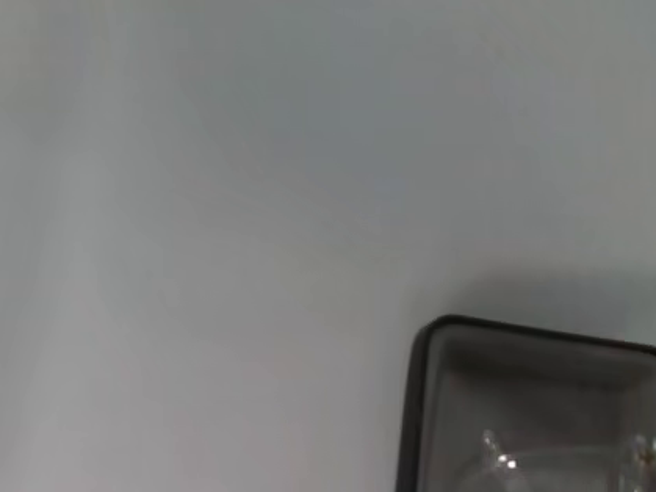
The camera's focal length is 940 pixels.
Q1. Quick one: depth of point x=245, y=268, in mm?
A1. 259 mm or so.

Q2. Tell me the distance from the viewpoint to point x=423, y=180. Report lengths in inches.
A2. Looks like 10.8 in.

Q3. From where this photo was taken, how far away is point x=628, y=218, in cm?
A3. I'd estimate 28.3 cm.

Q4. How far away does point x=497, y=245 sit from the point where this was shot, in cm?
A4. Around 27.4 cm.

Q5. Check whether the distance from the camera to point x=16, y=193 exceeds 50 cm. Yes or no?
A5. No.

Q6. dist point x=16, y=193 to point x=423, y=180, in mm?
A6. It's about 113 mm.

